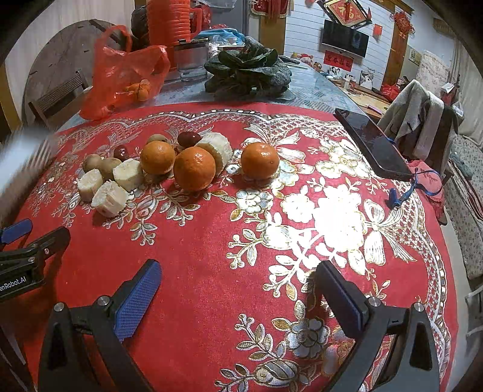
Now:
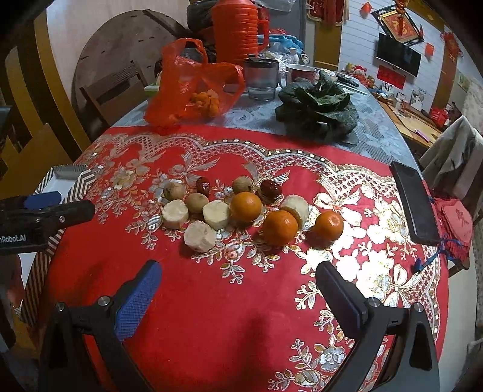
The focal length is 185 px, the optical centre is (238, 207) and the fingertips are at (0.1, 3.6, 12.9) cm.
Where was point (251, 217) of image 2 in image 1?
[162, 166]
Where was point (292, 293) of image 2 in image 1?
[222, 248]
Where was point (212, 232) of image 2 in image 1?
[121, 191]
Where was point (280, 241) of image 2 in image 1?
[194, 182]
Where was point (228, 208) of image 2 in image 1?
[139, 164]
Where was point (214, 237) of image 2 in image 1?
[124, 197]
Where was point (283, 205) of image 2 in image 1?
[197, 144]
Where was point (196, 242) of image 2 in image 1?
[100, 201]
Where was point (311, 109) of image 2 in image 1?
[235, 69]
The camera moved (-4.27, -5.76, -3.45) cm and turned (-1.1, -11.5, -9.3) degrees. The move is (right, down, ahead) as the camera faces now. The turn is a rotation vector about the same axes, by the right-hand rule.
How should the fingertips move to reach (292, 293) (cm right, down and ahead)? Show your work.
In image 1: (222, 248)
Lens distortion: too large to triangulate
Estimated depth ≈ 15.8 cm
Right of the camera ≈ 5.2 cm
Down from the camera ≈ 8.2 cm
From the fingertips = (right, down, depth) − fingertips = (5.2, 8.2, 15.8) − (0.1, 3.6, 12.9) = (5.1, 4.6, 2.9) cm
Would the fingertips close on that exact spot? no
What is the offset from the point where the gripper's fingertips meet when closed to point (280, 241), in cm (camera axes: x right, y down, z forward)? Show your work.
In image 1: (194, 182)
Lens distortion: small
With the camera's turn undone = (194, 182) rotated by (1.1, 11.5, 9.3) degrees = (236, 175)
Disparity in y = 175 − 241 = -66 px
Pixels from centre = 175 − 207 = -32 px
Depth = (focal length × move down − pixels from centre × move ahead) / disparity = (185 × (-5.76) − (-32) × (-3.45)) / (-66) = (-1065.6 − 110.4) / (-66) = -1176 / (-66) = 17.8 cm
Right of the camera ≈ 4.2 cm
Down from the camera ≈ 3.4 cm
From the fingertips = (right, down, depth) − fingertips = (4.2, 3.4, 17.8) − (0.1, 3.6, 12.9) = (4.1, -0.2, 4.9) cm
Would the fingertips close on that exact spot? no
